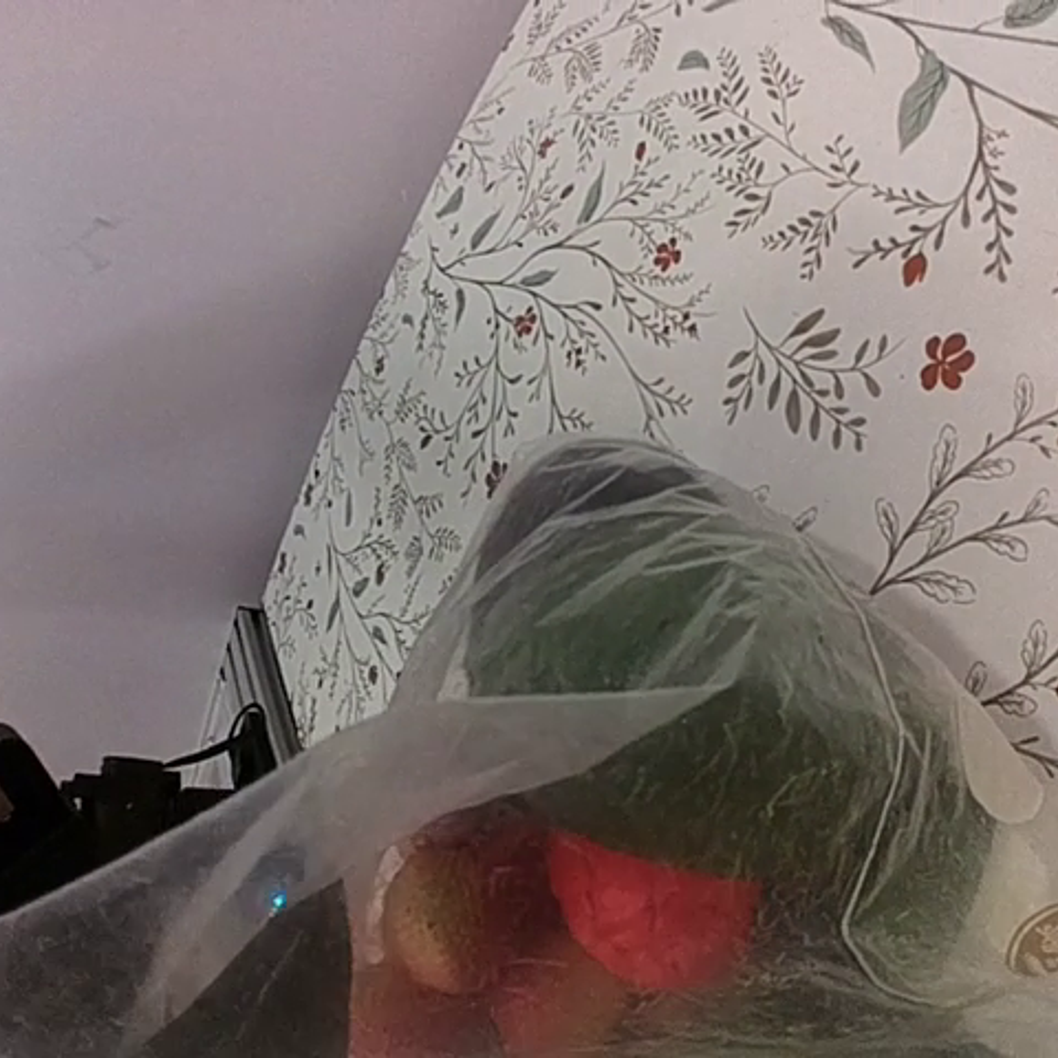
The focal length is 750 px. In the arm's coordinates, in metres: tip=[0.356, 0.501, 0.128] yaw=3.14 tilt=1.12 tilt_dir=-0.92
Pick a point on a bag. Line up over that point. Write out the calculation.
Bag: pixel (668, 805)
Going straight down, the gripper lands at: (863, 842)
Offset right in the image ~ -0.026 m
Offset up in the image ~ 0.012 m
Image right, in the arm's axes = (cos(yaw), sin(yaw)) = (cos(3.14), sin(3.14)) = (-1.000, 0.002)
Image up, in the arm's axes = (-sin(yaw), cos(yaw)) = (-0.002, -1.000)
Move = offset right * image right + offset up * image up = -0.026 * (-1.000, 0.002) + 0.012 * (-0.002, -1.000) = (0.026, -0.012) m
New position = tip + move = (0.356, 0.501) + (0.026, -0.012) = (0.382, 0.489) m
Length of the move = sqrt(0.026**2 + (-0.012)**2) = 0.029 m
Lined up before the move (within 0.02 m)? 0.029 >= 0.02, so no
